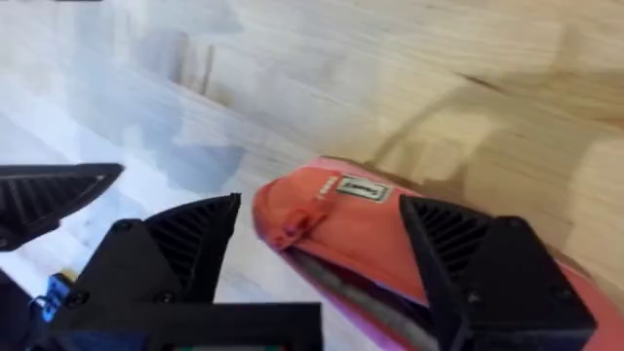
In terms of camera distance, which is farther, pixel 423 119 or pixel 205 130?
pixel 205 130

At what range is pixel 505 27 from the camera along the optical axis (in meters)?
0.223

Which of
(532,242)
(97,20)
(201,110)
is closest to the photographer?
(532,242)

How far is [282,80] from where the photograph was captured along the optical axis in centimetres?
29.1

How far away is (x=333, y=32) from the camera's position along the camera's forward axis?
26.8 centimetres

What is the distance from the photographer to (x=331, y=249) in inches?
7.63

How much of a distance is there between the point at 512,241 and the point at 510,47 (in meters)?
0.148

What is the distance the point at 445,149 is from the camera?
247mm

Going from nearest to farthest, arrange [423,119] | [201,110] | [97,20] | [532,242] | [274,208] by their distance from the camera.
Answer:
[532,242] < [274,208] < [423,119] < [201,110] < [97,20]

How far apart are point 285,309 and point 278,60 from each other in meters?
0.230

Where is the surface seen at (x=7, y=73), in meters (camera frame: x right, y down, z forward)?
(-0.382, -0.120, 0.440)

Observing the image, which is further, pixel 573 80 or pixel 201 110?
pixel 201 110

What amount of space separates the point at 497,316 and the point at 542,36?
0.616ft

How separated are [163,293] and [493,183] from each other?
0.688 ft

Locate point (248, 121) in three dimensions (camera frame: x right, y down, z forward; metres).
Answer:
(-0.059, -0.042, 0.309)

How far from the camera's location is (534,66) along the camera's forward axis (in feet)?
0.720

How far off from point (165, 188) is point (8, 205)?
0.167m

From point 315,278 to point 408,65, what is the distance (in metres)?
0.157

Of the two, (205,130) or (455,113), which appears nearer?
(455,113)

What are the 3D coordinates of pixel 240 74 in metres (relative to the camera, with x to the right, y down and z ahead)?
(-0.065, -0.082, 0.306)

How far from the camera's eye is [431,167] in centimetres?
25.2

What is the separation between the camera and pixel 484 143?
0.236m

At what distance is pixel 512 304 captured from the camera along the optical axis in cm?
10.6
